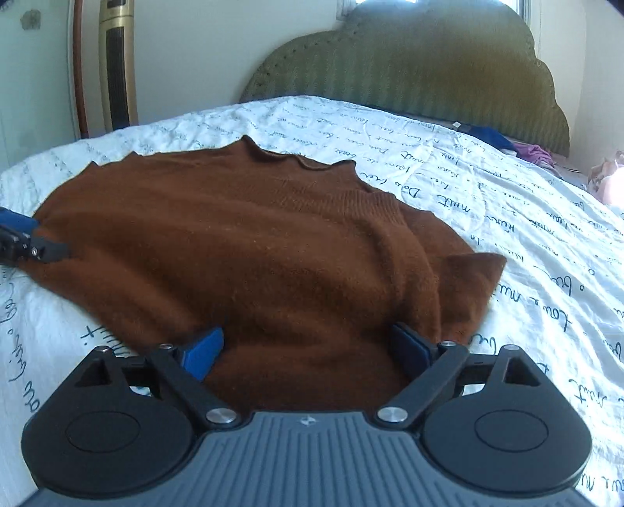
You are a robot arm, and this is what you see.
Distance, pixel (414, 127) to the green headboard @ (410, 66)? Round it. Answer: 73 centimetres
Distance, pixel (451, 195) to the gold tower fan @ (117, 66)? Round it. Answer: 106 centimetres
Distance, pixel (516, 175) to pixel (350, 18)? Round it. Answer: 95 centimetres
